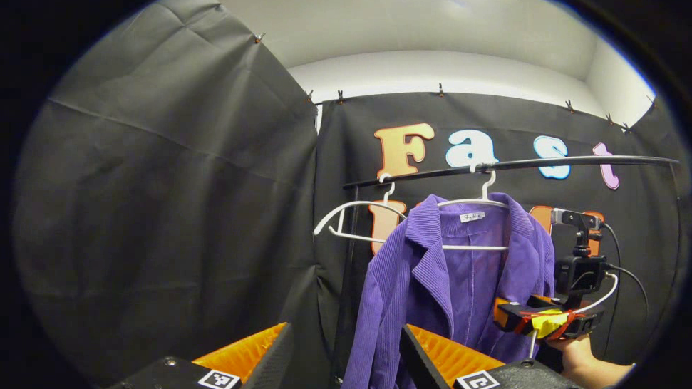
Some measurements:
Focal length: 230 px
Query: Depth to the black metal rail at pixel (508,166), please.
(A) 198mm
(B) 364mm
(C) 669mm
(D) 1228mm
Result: B
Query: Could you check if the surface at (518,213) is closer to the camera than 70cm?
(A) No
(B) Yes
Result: B
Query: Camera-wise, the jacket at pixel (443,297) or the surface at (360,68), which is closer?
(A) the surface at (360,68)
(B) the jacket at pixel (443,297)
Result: B
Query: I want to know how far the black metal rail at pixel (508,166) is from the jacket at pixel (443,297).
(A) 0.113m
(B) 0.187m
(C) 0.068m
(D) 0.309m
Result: D
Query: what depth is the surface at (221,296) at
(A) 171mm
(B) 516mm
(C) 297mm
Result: B
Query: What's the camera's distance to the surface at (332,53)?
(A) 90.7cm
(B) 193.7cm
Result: B
